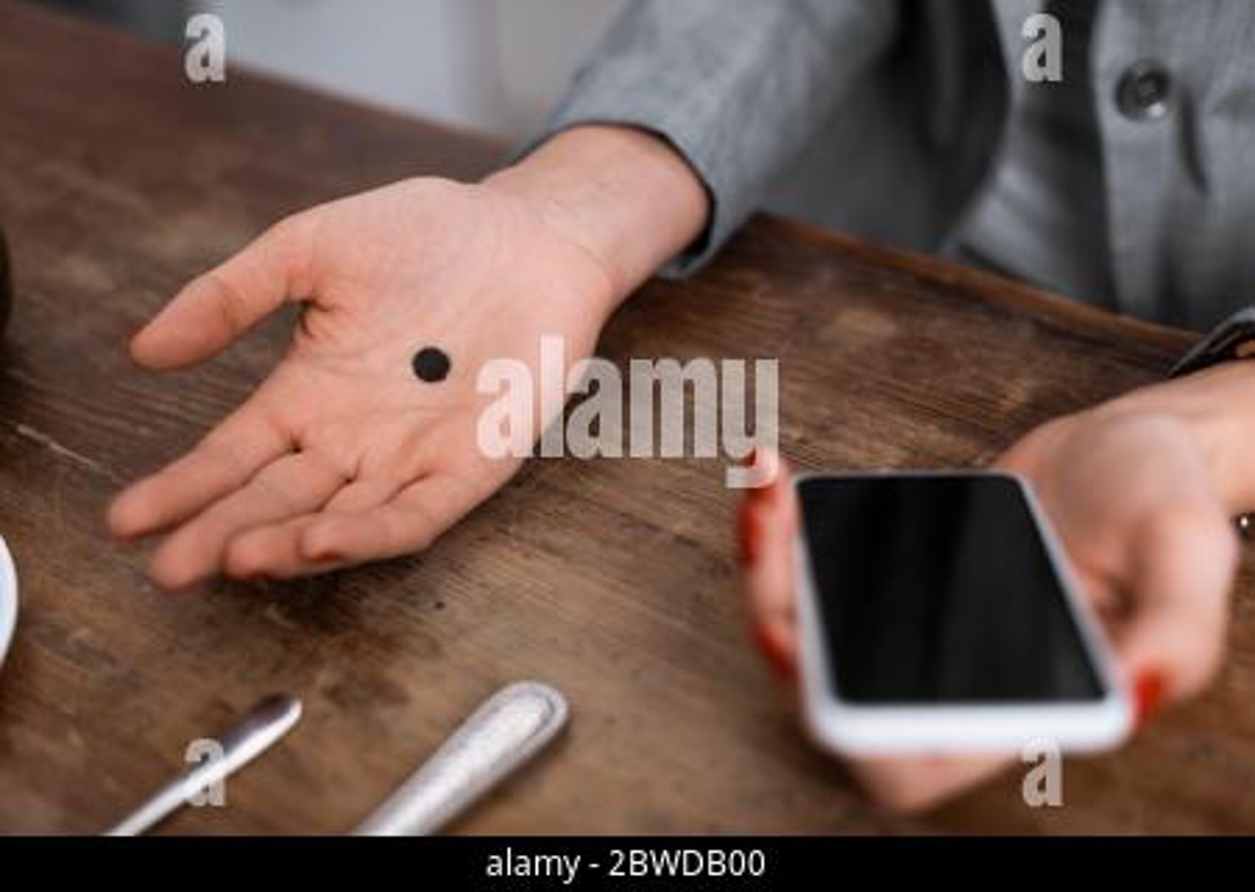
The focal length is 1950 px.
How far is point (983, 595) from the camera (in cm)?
45.8
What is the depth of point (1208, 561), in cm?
45.2
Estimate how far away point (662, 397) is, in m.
0.619
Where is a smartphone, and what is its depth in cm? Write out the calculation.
Position in the image: (946, 620)
Edge pixels: (801, 522), (1119, 740)
Span in pixels = √((1119 - 801)² + (740 - 522)²) = 386 px
Real span ≈ 8.8 cm
Depth = focal length · real span / span in pixels = 1950 · 8.8 / 386 = 44.5 cm
